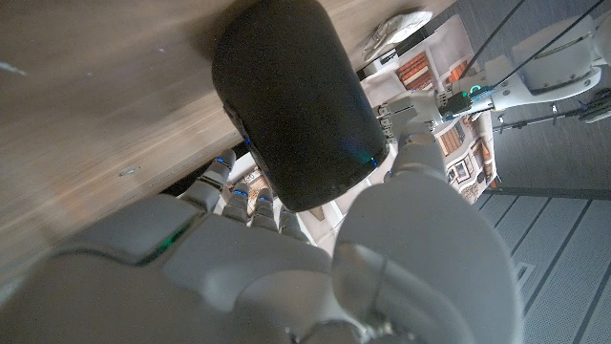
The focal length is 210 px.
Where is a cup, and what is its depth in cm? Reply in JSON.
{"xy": [297, 106], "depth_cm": 12.1}
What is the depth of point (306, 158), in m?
0.13
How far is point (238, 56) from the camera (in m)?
0.12
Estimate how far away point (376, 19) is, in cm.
31.2
